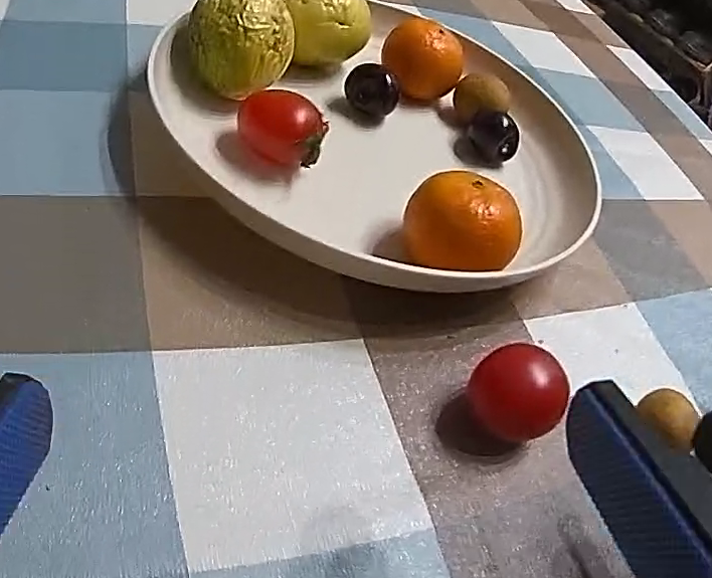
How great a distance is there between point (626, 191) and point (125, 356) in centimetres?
30.5

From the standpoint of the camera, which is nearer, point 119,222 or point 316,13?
point 119,222

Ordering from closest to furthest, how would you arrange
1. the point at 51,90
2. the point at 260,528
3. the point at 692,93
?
the point at 260,528
the point at 51,90
the point at 692,93

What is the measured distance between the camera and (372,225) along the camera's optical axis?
0.846ft

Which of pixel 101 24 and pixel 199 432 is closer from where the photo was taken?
pixel 199 432

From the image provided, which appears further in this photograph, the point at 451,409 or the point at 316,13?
the point at 316,13

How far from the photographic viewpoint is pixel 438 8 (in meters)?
0.461

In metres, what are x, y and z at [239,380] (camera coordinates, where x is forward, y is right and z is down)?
(0.195, -0.037, 0.030)

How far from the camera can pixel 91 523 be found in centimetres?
15.0

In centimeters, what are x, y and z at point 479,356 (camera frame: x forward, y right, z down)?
(23.4, 4.7, 2.6)

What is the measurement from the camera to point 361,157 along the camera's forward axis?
0.939 ft

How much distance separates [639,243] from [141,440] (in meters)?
0.276

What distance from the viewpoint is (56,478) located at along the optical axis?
153 millimetres

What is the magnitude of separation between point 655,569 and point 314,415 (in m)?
0.131

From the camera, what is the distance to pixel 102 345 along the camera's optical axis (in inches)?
7.31

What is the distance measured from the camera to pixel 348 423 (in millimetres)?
198

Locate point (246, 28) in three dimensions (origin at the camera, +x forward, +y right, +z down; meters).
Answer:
(0.252, -0.048, -0.114)

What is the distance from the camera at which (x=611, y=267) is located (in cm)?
29.7

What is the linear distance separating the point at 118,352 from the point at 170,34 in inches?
6.37

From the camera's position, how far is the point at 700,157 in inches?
17.11

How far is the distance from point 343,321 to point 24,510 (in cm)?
12.7

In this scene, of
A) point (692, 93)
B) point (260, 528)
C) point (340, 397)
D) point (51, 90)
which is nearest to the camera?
point (260, 528)

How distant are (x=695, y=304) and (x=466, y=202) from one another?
0.551 feet
